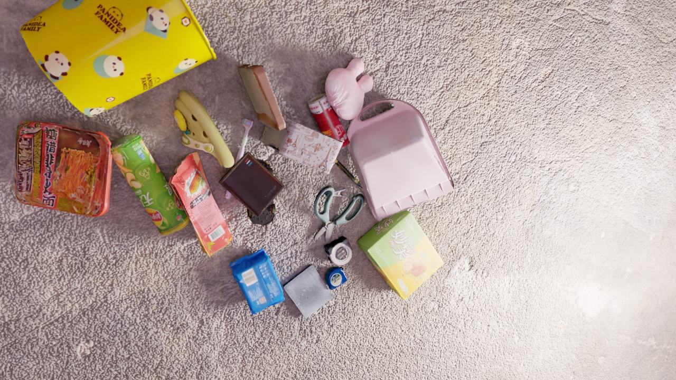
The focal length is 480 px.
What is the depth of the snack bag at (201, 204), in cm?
105.7
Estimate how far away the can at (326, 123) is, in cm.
115.6
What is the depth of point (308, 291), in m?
1.255
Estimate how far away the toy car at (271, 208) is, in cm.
113.3
